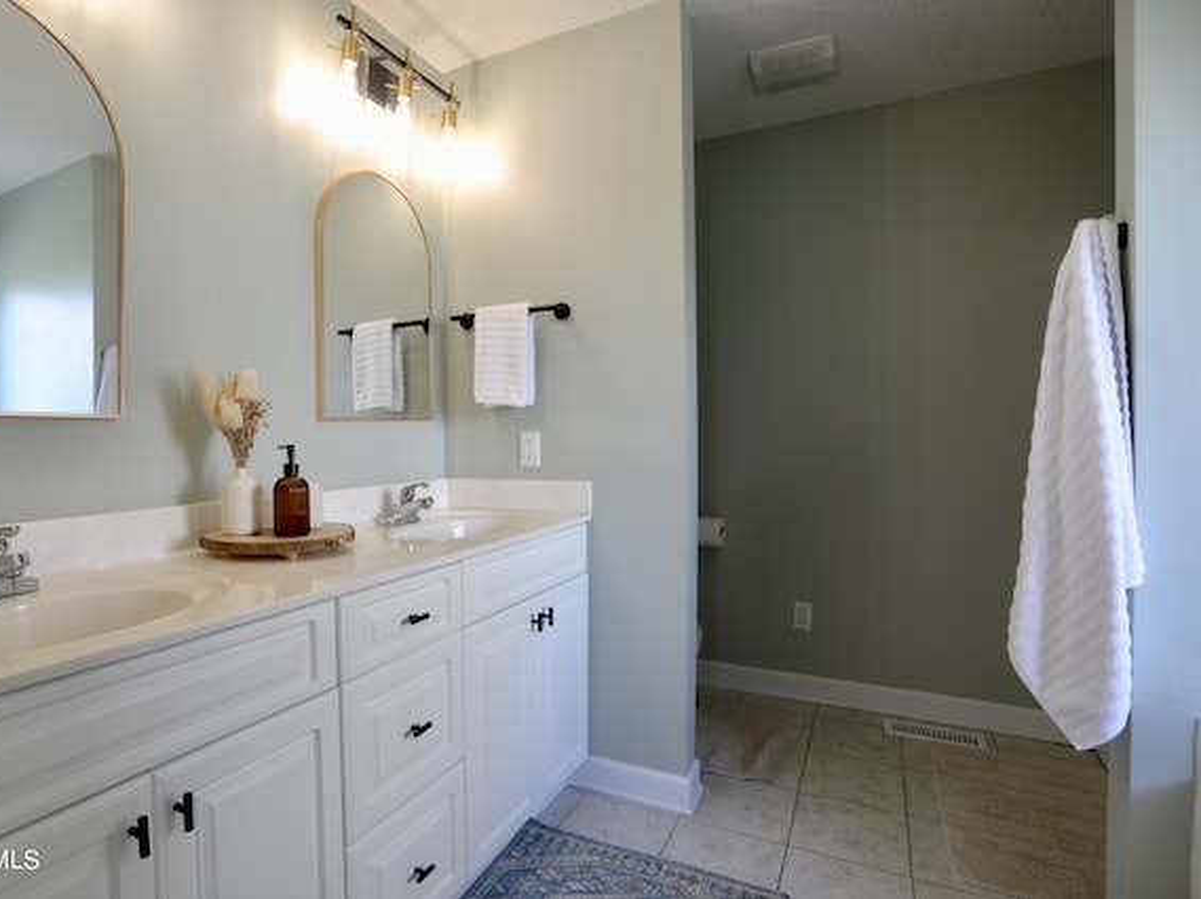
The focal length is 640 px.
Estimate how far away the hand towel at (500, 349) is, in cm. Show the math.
Edge pixels: (503, 304), (504, 407)
Real size ≈ 34.0 cm
Size in pixels = sqrt((504 - 503)^2 + (407 - 304)^2) = 103 px
Depth = focal length * real size / size in pixels = 640 * 34.0 / 103 = 211.3 cm
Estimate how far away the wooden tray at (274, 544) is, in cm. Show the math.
Edge pixels: (202, 548), (355, 537)
Real size ≈ 32.5 cm
Size in pixels = sqrt((355 - 202)^2 + (548 - 537)^2) = 153 px
Depth = focal length * real size / size in pixels = 640 * 32.5 / 153 = 135.9 cm
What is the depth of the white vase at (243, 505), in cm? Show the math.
Edge pixels: (241, 467), (241, 536)
Real size ≈ 15.6 cm
Size in pixels = 536 - 467 = 69 px
Depth = focal length * real size / size in pixels = 640 * 15.6 / 69 = 144.7 cm
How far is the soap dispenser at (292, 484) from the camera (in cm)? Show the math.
Edge pixels: (290, 444), (292, 537)
Real size ≈ 21.1 cm
Size in pixels = sqrt((292 - 290)^2 + (537 - 444)^2) = 93 px
Depth = focal length * real size / size in pixels = 640 * 21.1 / 93 = 145.2 cm
